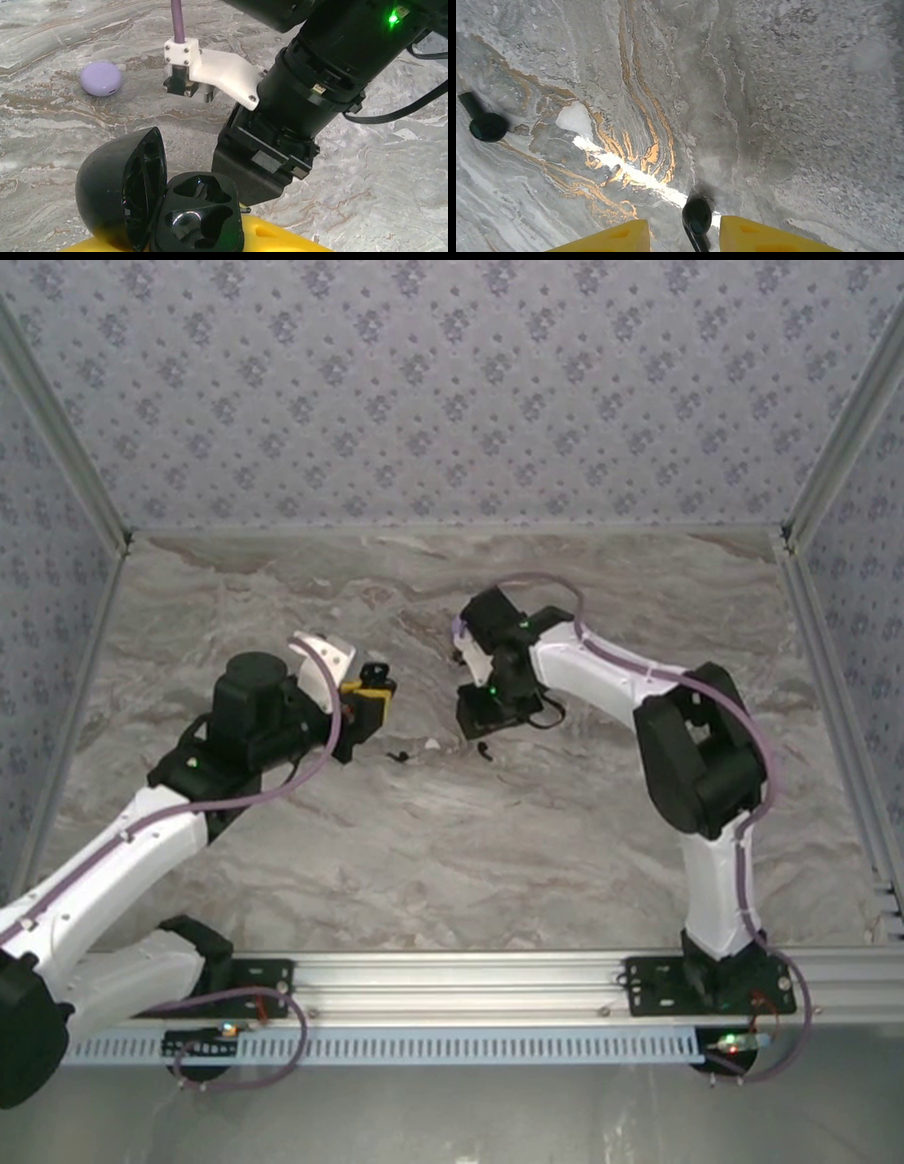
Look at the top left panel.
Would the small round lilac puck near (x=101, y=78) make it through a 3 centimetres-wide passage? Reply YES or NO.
NO
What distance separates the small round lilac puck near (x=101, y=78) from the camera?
about 38.6 centimetres
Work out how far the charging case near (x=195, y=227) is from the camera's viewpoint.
about 7.6 centimetres
